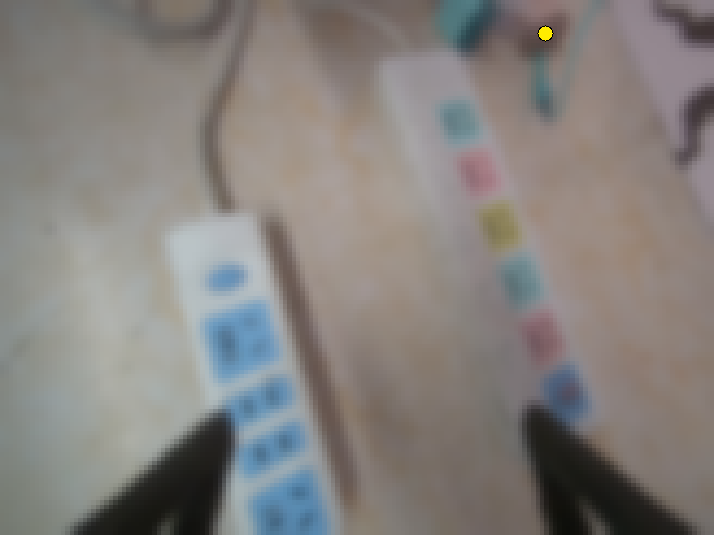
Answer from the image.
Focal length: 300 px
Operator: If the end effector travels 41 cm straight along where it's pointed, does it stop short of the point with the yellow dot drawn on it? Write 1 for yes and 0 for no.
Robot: 0
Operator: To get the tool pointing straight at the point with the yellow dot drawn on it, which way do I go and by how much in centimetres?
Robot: 16.7 right, then 13.6 up
